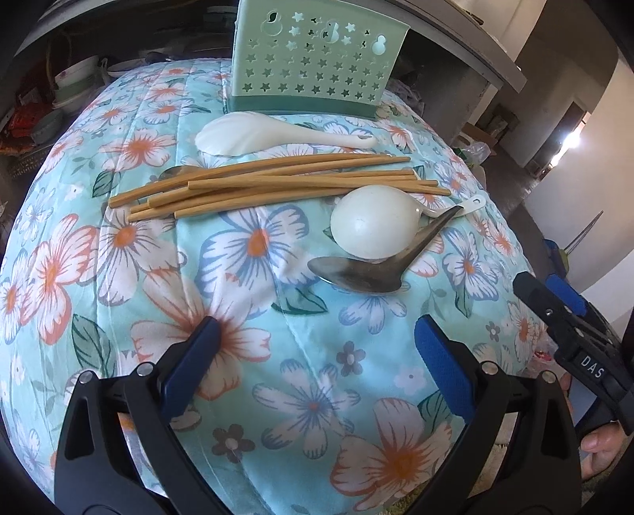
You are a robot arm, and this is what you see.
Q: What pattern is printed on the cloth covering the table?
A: The cloth is printed with large flowers and leaves.
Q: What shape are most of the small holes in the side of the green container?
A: Most of the small holes are star-shaped.
Q: Estimate depth: the silver metal spoon seen at (x=356, y=271). (Unit: millimetres)
A: around 136 mm
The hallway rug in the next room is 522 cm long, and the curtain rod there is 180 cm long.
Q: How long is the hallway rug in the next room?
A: The hallway rug is 522 cm long.
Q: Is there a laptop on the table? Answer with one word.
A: No
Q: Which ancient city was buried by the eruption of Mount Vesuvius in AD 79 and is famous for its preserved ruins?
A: The city was Pompeii.
Q: Need depth of the light blue floral quilted cloth seen at (x=277, y=376) from the camera. (Unit: millimetres)
A: around 91 mm
